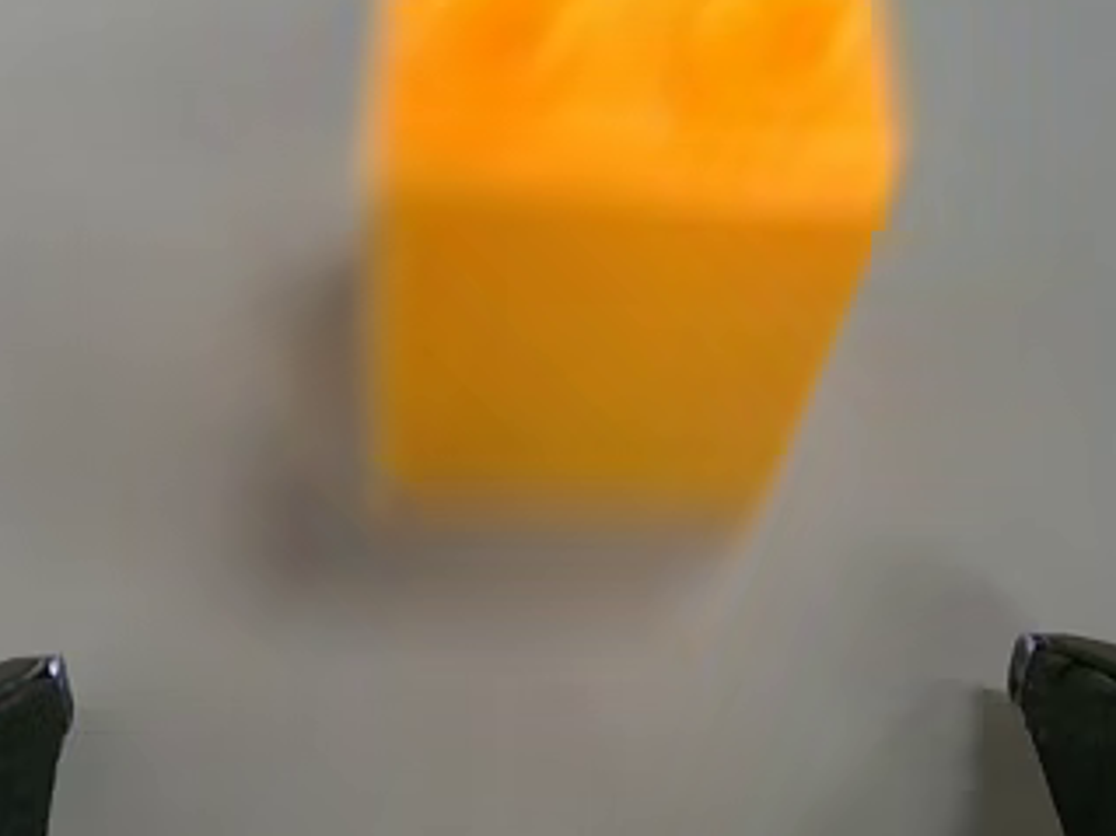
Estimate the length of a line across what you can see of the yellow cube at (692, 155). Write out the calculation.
True span ~ 3.4 cm
Edge pixels: (369, 155), (897, 155)
Span in the image = 897 - 369 = 528 px
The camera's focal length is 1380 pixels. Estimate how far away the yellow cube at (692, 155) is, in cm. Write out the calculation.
Distance from the camera = focal length * true span / span in the image = 1380 * 3.4 / 528 = 8.9 cm
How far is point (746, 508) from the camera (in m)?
0.115
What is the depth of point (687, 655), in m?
0.112
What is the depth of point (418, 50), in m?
0.088
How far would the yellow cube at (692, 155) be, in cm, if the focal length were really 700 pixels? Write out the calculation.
Distance from the camera = focal length * true span / span in the image = 700 * 3.4 / 528 = 4.5 cm
